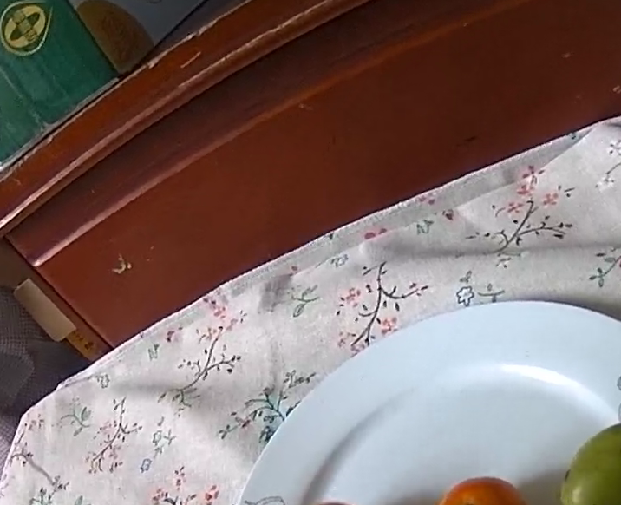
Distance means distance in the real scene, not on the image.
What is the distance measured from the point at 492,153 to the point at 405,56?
7.8 centimetres

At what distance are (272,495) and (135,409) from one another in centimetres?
16.7

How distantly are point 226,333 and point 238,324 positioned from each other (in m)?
0.010

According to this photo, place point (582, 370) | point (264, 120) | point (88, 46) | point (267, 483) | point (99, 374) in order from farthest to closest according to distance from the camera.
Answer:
point (99, 374)
point (264, 120)
point (88, 46)
point (267, 483)
point (582, 370)

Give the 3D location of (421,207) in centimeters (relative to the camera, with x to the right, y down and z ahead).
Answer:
(6.4, -2.6, 37.1)

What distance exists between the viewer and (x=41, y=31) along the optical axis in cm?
30.7

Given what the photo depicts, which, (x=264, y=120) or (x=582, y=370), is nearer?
(x=582, y=370)

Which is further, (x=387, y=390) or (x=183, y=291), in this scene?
(x=183, y=291)

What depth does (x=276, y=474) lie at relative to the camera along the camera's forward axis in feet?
0.903

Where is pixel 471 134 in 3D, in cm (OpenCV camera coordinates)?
(8.7, -6.7, 34.8)

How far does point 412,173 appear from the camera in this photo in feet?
1.198

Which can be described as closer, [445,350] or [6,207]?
[445,350]

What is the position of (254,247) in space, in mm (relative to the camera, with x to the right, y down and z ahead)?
(-35, -3, 400)

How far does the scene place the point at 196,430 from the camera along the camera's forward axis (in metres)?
0.347

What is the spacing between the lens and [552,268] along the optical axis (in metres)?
0.279

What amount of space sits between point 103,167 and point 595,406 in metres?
0.291

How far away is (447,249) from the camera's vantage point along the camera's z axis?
1.096 ft

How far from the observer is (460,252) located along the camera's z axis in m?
0.325

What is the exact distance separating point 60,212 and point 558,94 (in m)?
0.300

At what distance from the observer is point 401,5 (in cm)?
30.4

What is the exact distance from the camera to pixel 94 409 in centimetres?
43.7

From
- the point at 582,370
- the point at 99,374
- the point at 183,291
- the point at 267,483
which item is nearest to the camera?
the point at 582,370

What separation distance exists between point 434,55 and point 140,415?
27.6 cm
